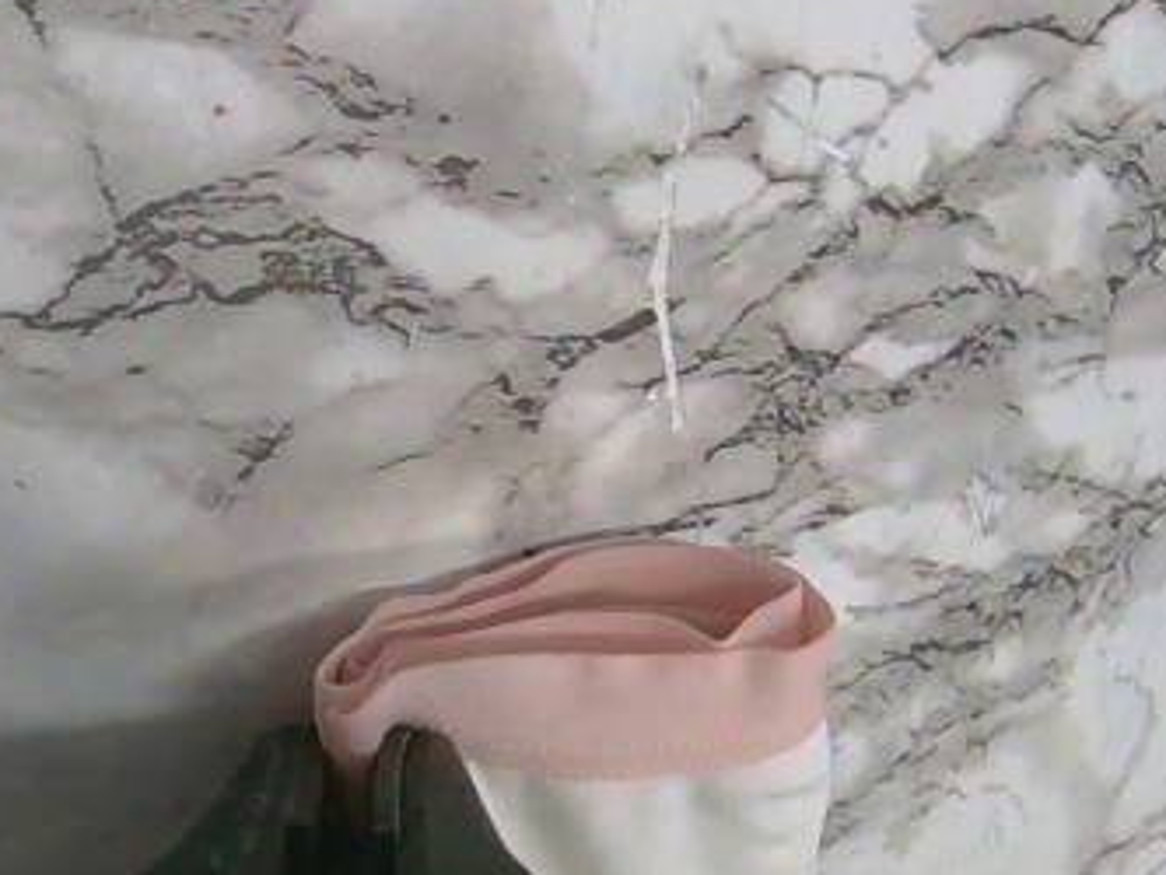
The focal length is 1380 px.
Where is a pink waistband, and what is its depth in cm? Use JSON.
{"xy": [621, 659], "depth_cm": 15.5}
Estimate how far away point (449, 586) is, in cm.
16.0
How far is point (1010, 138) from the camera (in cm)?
19.6
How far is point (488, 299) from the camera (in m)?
0.15
